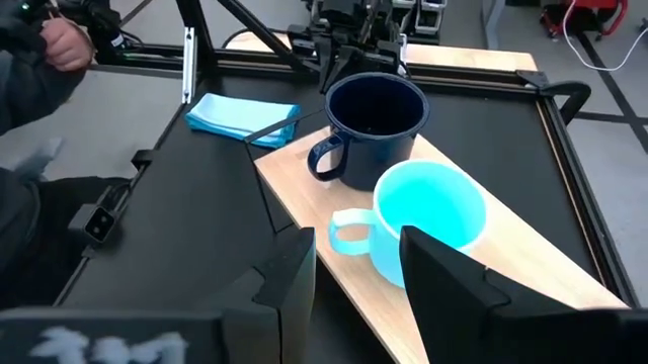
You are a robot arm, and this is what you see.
The distance from the camera to the spot at pixel (200, 98) is 0.684 m.
Measured from the camera, the spot at pixel (480, 137) is 0.611 m away.
The z-distance from the camera to the spot at pixel (223, 146) is 0.601 m.
